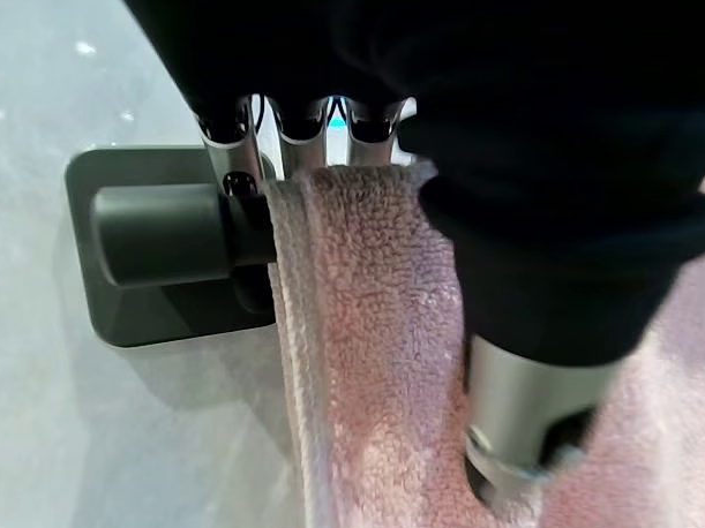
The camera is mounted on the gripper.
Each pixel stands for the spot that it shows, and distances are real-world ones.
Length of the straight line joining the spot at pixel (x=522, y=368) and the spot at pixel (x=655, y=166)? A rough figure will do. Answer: 0.04 meters
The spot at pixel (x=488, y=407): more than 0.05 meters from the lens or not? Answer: yes
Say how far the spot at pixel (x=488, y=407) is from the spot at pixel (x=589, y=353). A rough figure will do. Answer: 0.03 meters
